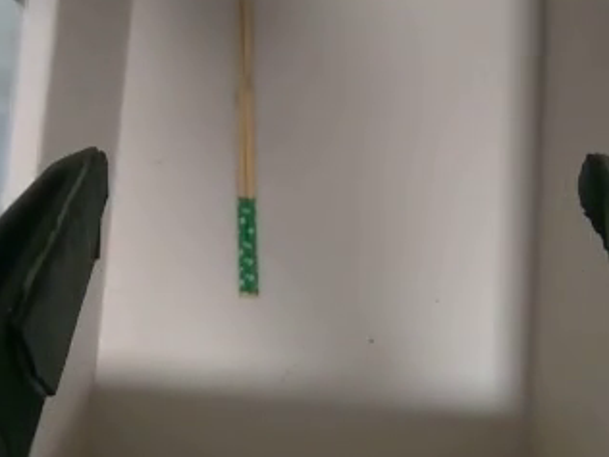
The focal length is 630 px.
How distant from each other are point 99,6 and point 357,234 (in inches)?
9.62

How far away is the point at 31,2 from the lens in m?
0.340

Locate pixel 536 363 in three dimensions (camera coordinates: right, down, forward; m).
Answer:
(0.170, 0.098, 0.466)

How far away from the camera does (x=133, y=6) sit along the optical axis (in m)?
0.472

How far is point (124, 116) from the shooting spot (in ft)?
1.550

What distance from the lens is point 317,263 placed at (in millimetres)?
480

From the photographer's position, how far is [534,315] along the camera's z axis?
46.7cm

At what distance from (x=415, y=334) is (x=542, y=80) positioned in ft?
0.691

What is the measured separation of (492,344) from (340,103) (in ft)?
0.707

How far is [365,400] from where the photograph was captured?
0.471m

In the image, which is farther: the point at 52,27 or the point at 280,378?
the point at 280,378

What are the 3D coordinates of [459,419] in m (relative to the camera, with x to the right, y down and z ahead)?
(0.113, 0.139, 0.469)

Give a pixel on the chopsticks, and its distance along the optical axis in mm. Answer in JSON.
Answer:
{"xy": [247, 147], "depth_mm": 482}

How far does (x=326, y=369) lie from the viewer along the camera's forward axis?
1.552 feet

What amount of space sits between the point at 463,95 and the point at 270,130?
0.154 meters

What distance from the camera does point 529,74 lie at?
47.9 cm

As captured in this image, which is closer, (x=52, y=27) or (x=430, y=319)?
(x=52, y=27)
